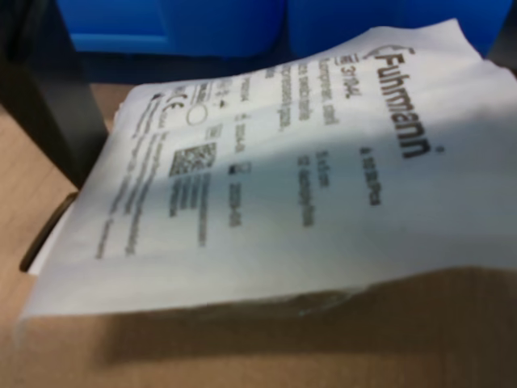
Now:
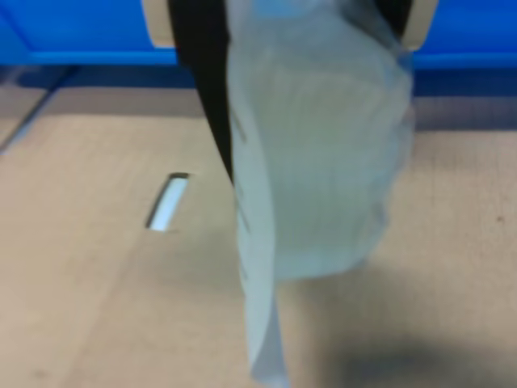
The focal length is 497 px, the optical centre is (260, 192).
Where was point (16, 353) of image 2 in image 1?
out of view
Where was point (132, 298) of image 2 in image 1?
out of view
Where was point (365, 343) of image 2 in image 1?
out of view
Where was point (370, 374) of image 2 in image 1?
out of view
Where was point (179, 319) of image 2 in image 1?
out of view
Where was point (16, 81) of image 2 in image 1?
out of view
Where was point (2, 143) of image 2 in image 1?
out of view
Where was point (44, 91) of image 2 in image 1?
out of view
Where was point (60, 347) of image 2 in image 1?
out of view
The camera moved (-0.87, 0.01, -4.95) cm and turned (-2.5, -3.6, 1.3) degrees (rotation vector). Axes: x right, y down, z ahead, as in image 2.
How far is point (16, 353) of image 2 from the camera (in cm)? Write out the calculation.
In image 1: out of view, so can't triangulate
Depth by eye ≈ 14.4 cm
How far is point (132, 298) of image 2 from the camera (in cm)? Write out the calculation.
In image 1: out of view, so can't triangulate
Depth by eye ≈ 15.1 cm
